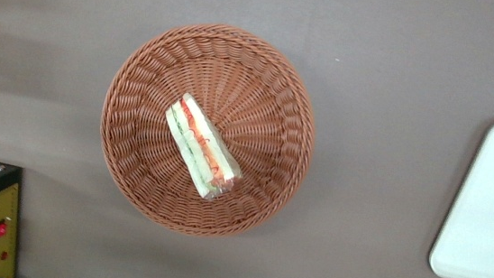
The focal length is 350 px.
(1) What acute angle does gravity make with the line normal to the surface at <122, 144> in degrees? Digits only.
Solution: 60
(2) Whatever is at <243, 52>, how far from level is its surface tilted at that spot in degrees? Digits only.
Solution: 65
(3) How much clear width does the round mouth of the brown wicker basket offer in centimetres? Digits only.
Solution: 27.3
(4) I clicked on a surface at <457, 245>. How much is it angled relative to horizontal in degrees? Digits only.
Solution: 1
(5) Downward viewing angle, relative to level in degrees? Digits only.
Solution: 79
